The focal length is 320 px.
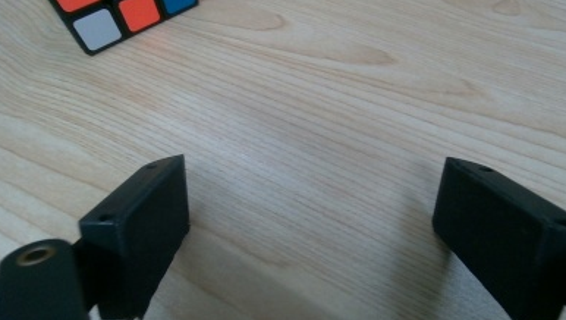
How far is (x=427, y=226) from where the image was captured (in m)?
0.10

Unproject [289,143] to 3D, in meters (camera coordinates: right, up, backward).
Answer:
(0.002, 0.006, -0.115)

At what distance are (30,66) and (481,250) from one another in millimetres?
175

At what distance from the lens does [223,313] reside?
0.09m

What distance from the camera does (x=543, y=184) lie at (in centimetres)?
10.8

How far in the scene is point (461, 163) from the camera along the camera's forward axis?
0.270 ft

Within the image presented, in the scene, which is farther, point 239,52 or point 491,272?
point 239,52

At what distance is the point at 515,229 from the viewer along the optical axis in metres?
0.06

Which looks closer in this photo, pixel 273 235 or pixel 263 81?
pixel 273 235

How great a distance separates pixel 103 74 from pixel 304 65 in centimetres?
8.3

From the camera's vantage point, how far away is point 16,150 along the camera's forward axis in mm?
113

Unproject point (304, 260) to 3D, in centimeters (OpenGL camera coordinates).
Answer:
(0.6, -3.0, -9.6)

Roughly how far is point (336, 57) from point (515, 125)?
0.07m

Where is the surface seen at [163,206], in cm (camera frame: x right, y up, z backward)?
(-2.8, -1.1, -7.4)

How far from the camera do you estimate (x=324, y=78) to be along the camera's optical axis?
129mm

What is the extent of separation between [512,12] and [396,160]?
10.3cm

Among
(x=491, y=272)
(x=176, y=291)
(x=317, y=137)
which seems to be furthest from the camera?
(x=317, y=137)

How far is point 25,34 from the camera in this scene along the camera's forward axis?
14.2cm

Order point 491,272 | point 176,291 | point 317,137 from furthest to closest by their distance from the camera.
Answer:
point 317,137
point 176,291
point 491,272

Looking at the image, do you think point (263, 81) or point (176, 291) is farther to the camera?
point (263, 81)

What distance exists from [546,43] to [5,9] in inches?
9.76

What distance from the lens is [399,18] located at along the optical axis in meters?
0.15

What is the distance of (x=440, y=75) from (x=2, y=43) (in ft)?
0.62
